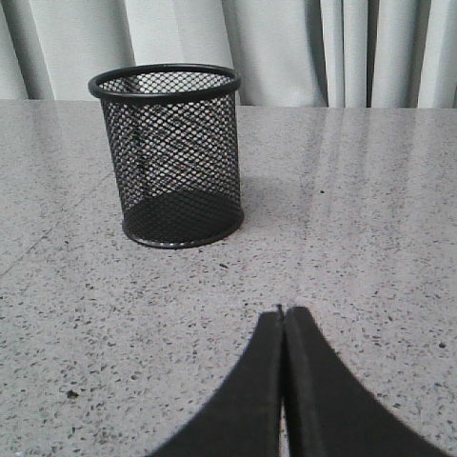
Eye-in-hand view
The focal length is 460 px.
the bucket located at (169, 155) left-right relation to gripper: left
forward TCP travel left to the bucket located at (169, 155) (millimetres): 163
